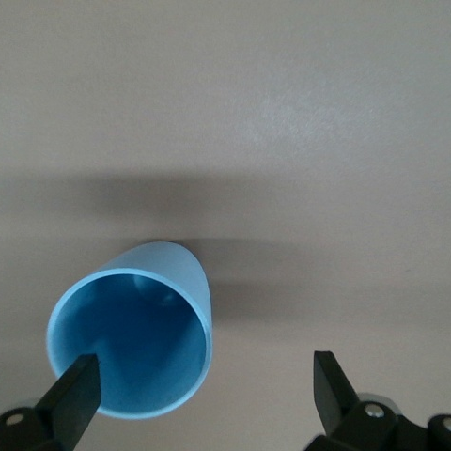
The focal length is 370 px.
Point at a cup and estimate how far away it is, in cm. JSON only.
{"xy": [139, 312], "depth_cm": 24.9}
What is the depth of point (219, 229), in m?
0.26
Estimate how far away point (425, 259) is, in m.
0.26
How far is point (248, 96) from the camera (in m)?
0.24
